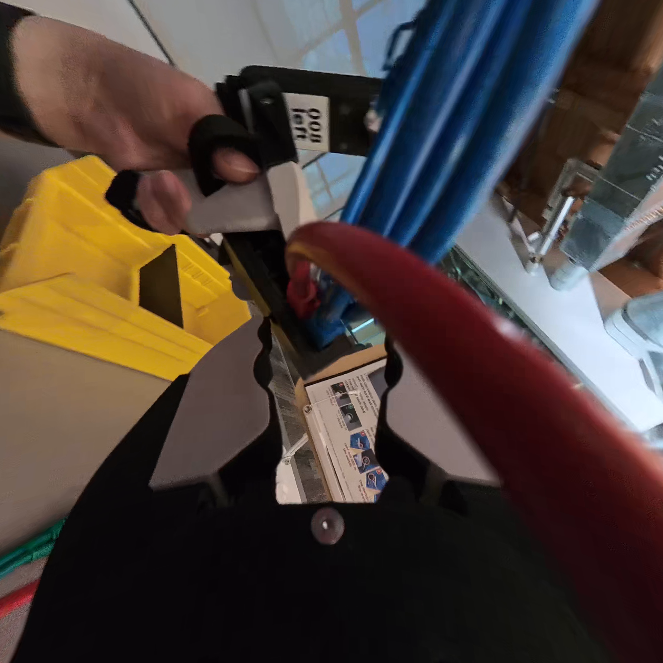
The distance between the lens and the surface at (127, 4) is 1.675 m.
Between the surface at (484, 352) and the surface at (132, 195), the object deeper in the scene is the surface at (132, 195).
Comparing how far the surface at (525, 216) and the surface at (94, 414) are from the camera, the nearer is the surface at (94, 414).
The surface at (398, 454) is at a depth of 0.069 m.
The distance separating the surface at (525, 216) and the surface at (94, 414) is roughly 3.873 m.
Seen from the camera, the surface at (654, 123) lies at a depth of 1.371 m.
